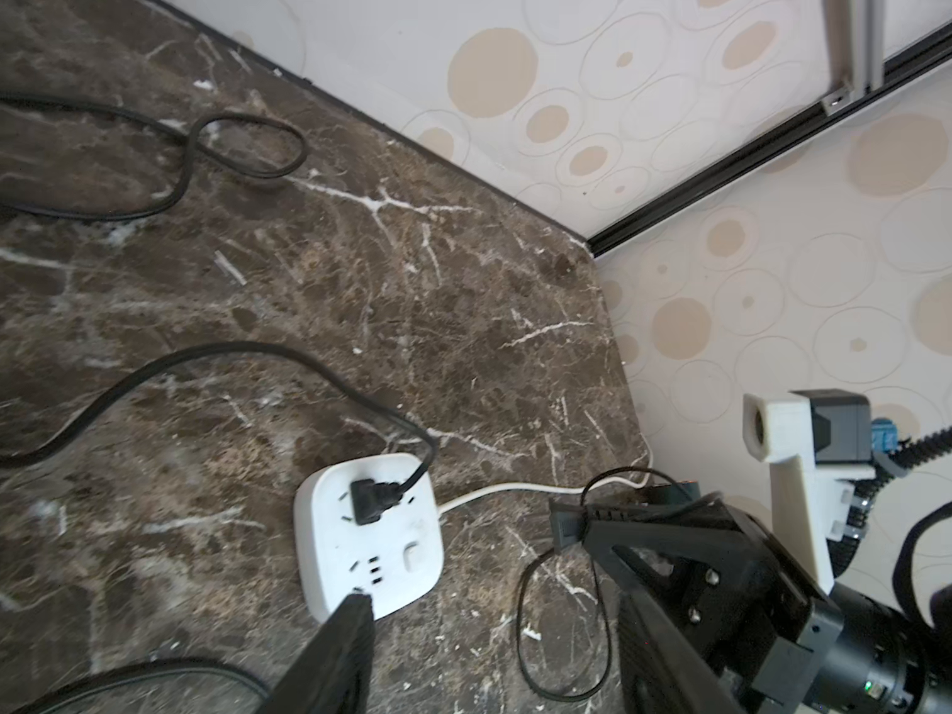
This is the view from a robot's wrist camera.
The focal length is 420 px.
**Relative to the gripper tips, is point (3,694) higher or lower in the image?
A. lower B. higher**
A.

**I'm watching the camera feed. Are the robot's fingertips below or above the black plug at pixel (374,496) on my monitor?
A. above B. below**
B.

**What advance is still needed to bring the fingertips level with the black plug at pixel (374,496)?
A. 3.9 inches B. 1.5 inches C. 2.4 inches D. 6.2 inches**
D.

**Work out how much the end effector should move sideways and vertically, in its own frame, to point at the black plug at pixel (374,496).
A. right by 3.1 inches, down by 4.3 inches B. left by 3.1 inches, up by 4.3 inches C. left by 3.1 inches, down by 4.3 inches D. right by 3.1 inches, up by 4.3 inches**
C.

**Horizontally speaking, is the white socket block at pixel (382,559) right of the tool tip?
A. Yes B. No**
B.

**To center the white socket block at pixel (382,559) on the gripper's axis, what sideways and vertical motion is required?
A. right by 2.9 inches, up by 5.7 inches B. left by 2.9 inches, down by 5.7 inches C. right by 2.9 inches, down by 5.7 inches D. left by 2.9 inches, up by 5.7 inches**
B.

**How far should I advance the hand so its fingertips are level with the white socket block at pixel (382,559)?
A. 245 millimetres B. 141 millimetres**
B.

